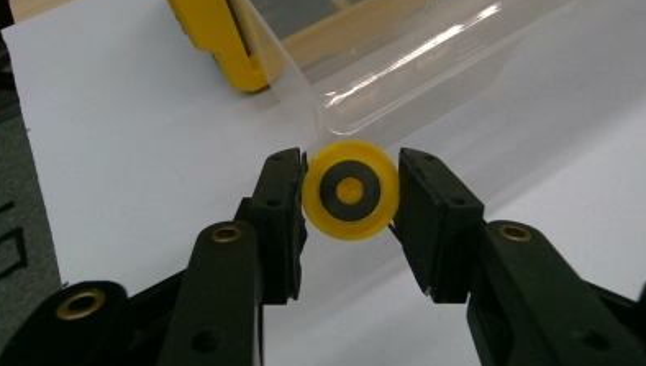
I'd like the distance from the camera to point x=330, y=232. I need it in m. approximately 0.094 meters
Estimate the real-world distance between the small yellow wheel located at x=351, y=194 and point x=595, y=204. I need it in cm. approximately 17.7 centimeters
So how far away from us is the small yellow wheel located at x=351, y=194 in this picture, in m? approximately 0.093 meters
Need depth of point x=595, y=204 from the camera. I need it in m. approximately 0.195 meters
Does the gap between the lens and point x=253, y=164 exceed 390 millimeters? nope
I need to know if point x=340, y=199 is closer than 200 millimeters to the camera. yep
